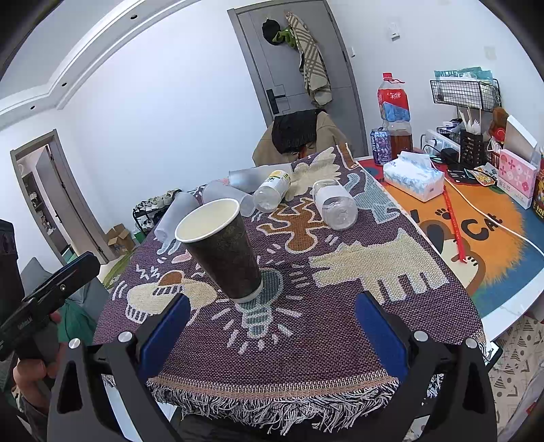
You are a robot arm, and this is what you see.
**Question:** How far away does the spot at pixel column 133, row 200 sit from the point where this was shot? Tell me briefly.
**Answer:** 2.097 meters.

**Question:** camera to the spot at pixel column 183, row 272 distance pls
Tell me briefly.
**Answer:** 0.395 meters or so.

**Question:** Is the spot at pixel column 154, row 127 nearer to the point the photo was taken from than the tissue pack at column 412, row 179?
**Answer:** No

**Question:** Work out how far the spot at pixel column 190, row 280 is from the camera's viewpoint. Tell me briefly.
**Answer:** Roughly 0.367 meters.

